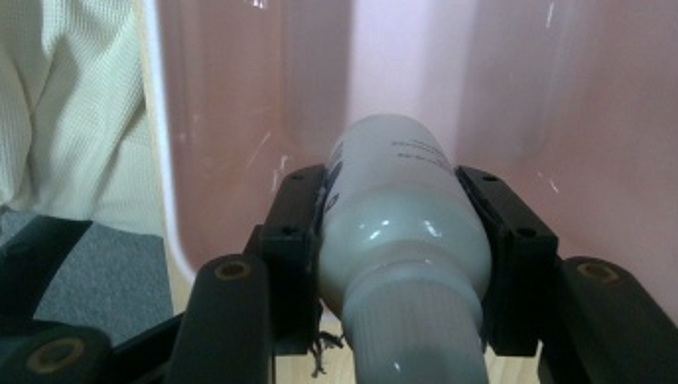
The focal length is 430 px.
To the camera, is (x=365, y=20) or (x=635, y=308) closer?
(x=635, y=308)

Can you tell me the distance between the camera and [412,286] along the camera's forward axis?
0.069m

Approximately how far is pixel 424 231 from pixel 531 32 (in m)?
0.172

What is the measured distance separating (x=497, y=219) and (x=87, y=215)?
31.6cm

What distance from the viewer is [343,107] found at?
22.4 centimetres

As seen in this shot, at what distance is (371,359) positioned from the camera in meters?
0.064

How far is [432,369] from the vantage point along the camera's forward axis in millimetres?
60

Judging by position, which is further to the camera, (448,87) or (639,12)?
(448,87)

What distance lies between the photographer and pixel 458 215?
7.8 centimetres

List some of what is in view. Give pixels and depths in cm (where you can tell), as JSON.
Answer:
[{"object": "small white bottle", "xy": [403, 243], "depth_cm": 7.5}, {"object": "pink box", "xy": [617, 125]}, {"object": "pale knit sleeve", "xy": [16, 95], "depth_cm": 24.7}]

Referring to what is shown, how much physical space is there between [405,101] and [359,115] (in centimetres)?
2.5

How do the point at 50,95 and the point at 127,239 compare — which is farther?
the point at 127,239

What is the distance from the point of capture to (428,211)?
0.253ft

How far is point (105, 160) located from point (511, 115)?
25.1 centimetres

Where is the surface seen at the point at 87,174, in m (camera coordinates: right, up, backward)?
(-0.168, 0.012, -0.287)

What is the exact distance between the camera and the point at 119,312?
3.507 ft

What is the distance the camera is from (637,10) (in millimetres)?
177

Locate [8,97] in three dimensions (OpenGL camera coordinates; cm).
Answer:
(-18.8, 5.4, -24.4)
